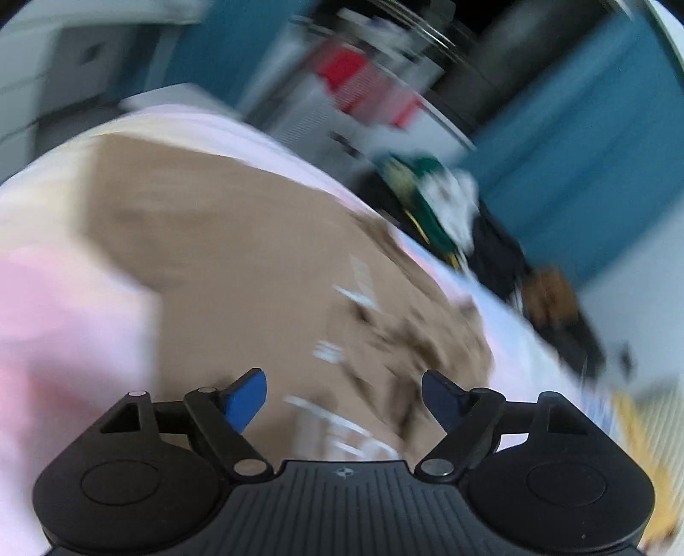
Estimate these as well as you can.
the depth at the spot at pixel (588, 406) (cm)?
About 87.5 cm from the camera.

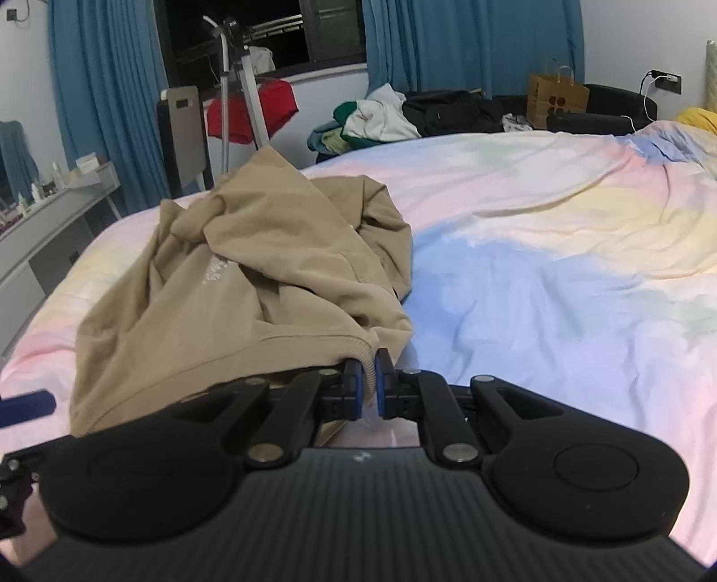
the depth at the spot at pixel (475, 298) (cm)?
About 28.5 cm from the camera.

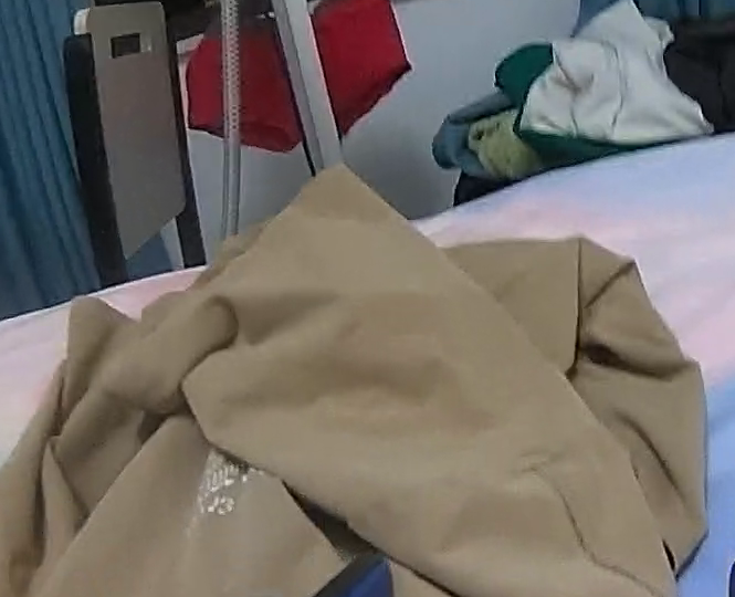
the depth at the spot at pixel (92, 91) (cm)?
About 106.5 cm from the camera.

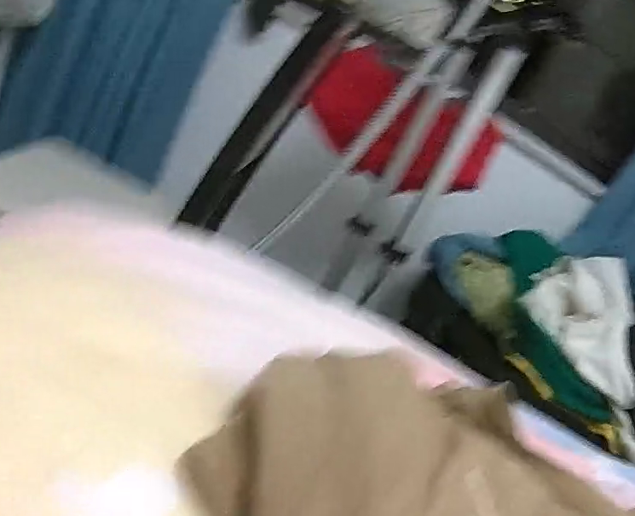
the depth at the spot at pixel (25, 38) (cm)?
About 161.3 cm from the camera.

